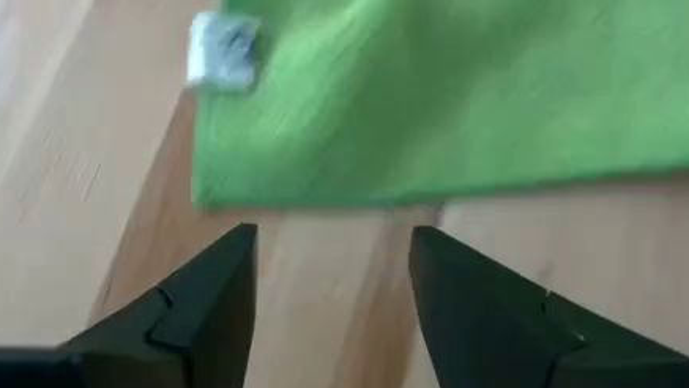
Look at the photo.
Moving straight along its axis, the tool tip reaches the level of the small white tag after 6.4cm.
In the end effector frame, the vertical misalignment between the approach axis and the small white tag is 3.4cm up.
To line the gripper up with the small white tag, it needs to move 3.3cm to the left.
